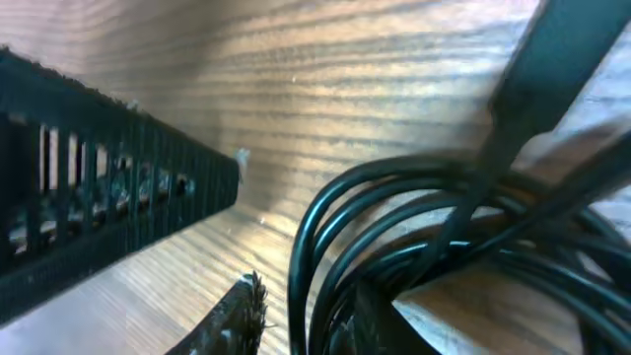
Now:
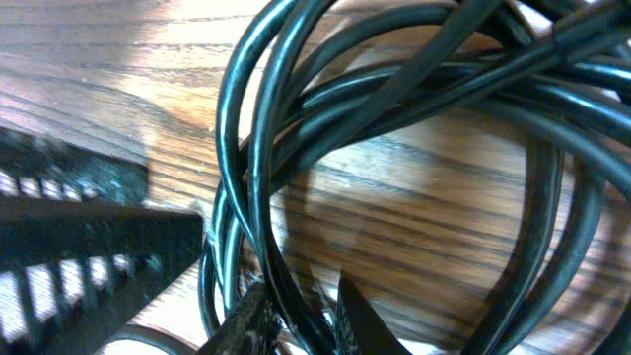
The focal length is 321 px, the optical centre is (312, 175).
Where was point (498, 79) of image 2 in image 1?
moved
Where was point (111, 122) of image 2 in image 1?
[279, 261]
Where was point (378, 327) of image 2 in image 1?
on the gripper
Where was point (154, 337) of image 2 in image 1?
out of view
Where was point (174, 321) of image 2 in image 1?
out of view
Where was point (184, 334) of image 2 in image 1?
out of view
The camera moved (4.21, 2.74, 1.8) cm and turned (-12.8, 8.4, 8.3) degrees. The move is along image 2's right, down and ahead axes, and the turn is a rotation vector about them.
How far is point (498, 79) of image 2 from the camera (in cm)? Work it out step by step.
Match in image 1: it moved, so can't triangulate
Depth ~ 6.1 cm
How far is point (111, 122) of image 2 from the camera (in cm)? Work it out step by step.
Match in image 1: (279, 261)
Lens distortion: small
Corrected for the turn = (279, 261) rotated by (12.8, -8.4, -8.3) degrees = (240, 196)
Shift in x = 240 - 111 = 129 px
Pixels from centre = 240 - 312 = -72 px
Depth = (focal length * move right - pixels from centre * move ahead) / shift = (321 * 4.21 - (-72) * 1.8) / 129 = (1351.41 - (-129.6)) / 129 = 1481.01 / 129 = 11.5 cm
